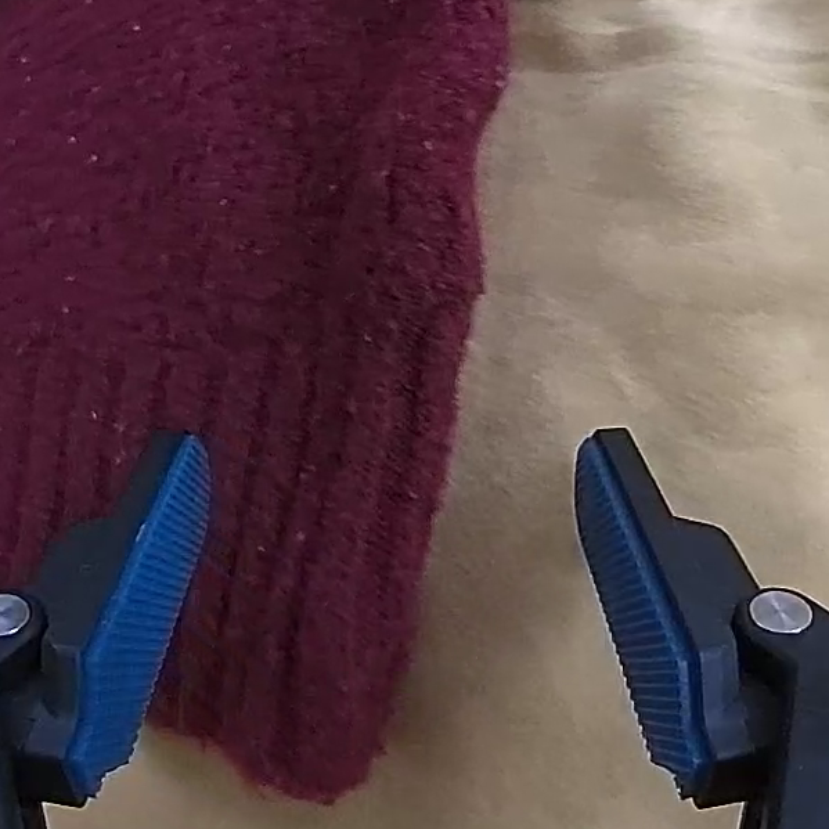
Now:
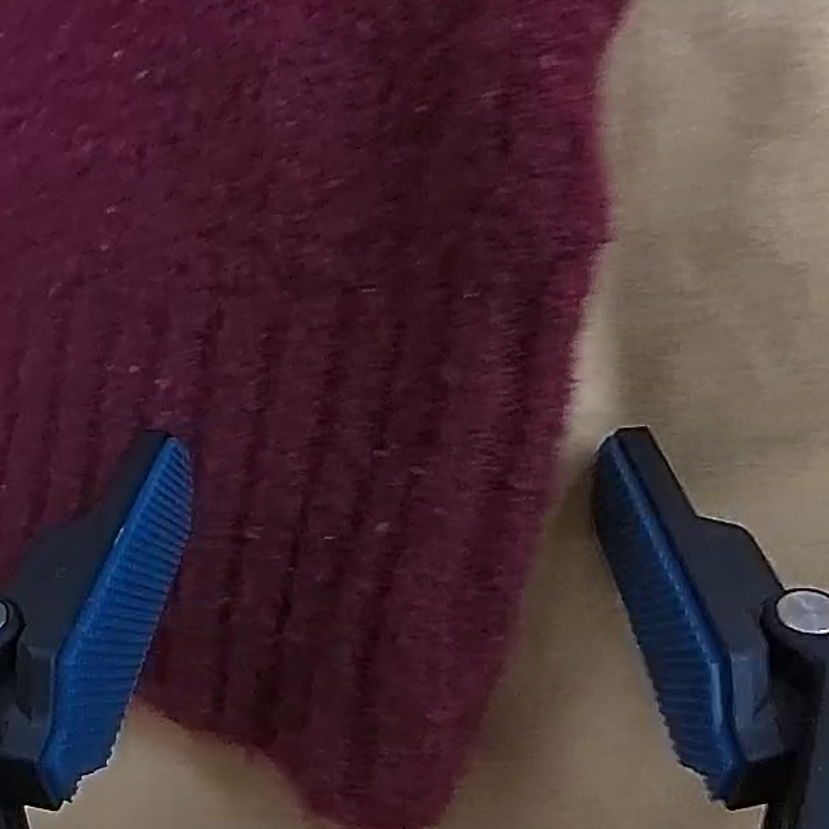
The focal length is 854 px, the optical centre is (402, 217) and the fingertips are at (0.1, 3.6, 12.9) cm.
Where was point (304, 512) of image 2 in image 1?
[240, 528]
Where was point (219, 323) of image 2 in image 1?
[167, 373]
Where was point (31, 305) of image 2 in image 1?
[0, 362]
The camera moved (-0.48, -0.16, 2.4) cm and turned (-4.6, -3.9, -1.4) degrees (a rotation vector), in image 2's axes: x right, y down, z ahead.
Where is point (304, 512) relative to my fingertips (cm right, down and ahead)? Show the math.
In image 1: (240, 528)
Lens distortion: too large to triangulate
Depth ≈ 11.8 cm
Right of the camera ≈ -1.4 cm
Down from the camera ≈ 4.3 cm
From the fingertips = (right, down, depth) - fingertips = (-1.4, 4.3, 11.8) - (0.1, 3.6, 12.9) = (-1.5, 0.7, -1.1) cm
Would the fingertips close on that exact spot? yes
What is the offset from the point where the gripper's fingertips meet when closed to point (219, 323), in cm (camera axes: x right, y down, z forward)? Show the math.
In image 1: (167, 373)
Lens distortion: too large to triangulate
Depth ≈ 13.9 cm
Right of the camera = (x - centre x) * depth / focal length = (219 - 402) * 13.9 / 854 = -3.0 cm
Down from the camera = (y - centre y) * depth / focal length = (323 - 217) * 13.9 / 854 = 1.7 cm
From the fingertips = (right, down, depth) - fingertips = (-3.0, 1.7, 13.9) - (0.1, 3.6, 12.9) = (-3.1, -1.9, 1.0) cm
Would the fingertips close on that exact spot? maybe
